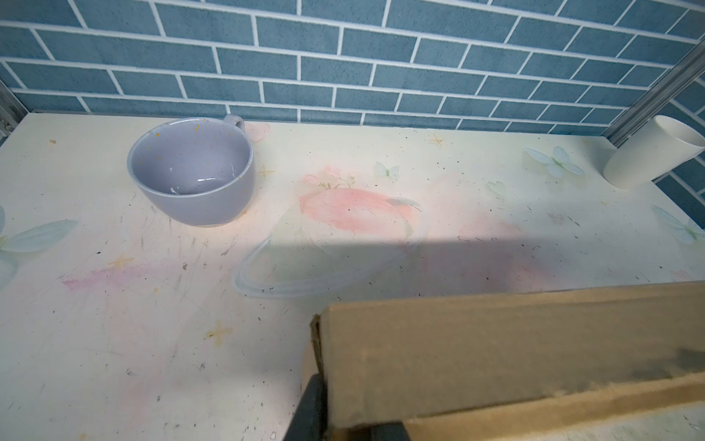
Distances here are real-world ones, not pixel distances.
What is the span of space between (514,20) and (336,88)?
304 millimetres

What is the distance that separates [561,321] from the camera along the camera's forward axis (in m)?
0.11

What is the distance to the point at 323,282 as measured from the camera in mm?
285

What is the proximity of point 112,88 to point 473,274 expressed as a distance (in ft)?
1.94

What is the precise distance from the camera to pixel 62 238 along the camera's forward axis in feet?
0.87

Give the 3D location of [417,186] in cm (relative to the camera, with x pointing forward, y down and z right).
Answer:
(39.6, -7.4, 11.8)

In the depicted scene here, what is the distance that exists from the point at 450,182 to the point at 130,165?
42.7 centimetres

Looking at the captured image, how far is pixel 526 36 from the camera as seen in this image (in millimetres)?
423

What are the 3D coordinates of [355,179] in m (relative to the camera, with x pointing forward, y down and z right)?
(0.379, -0.080, 0.017)

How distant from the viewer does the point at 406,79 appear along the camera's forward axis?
17.61 inches

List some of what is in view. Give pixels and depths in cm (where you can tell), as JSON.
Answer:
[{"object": "paper box", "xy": [496, 351]}, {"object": "lilac cup", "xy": [193, 171], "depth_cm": 33.3}, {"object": "white mug", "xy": [649, 154]}]

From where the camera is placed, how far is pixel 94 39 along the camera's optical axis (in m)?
0.34

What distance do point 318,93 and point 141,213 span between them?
1.050ft

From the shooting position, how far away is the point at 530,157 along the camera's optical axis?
0.50 metres

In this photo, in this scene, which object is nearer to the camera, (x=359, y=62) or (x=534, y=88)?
(x=359, y=62)

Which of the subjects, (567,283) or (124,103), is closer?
(567,283)

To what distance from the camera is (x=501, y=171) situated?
45.5cm

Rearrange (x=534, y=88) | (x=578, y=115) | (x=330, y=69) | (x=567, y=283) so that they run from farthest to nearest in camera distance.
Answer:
(x=578, y=115), (x=534, y=88), (x=330, y=69), (x=567, y=283)
